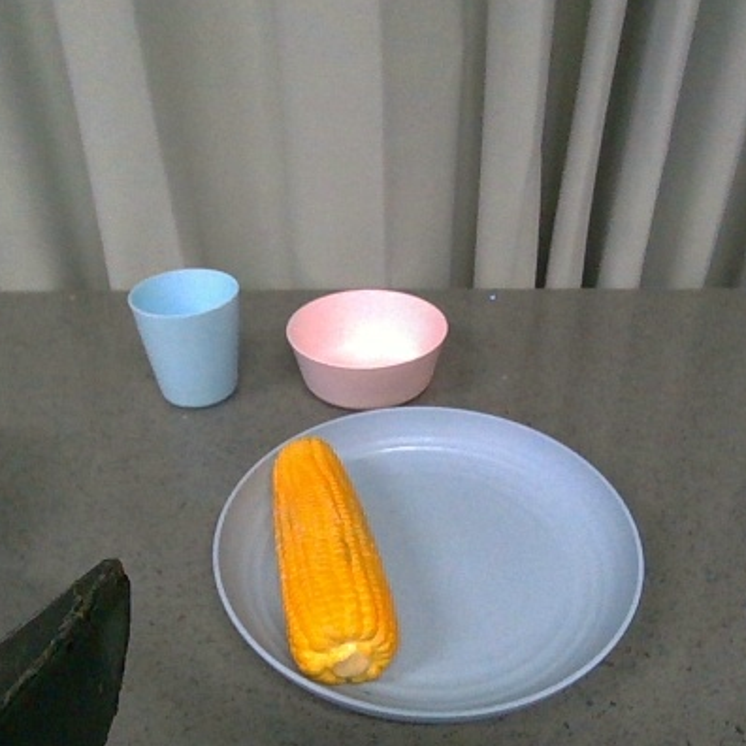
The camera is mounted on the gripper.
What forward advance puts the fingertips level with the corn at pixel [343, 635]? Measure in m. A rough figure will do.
The corn at pixel [343, 635]: 0.16 m.
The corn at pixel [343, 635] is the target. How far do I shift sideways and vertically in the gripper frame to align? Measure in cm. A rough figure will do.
Go 2 cm left and 18 cm down.
